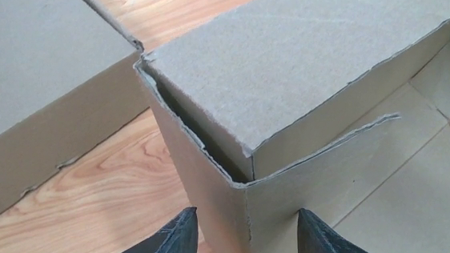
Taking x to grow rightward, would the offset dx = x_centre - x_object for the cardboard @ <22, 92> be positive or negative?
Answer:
positive
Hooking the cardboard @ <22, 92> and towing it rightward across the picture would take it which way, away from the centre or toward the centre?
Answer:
toward the centre
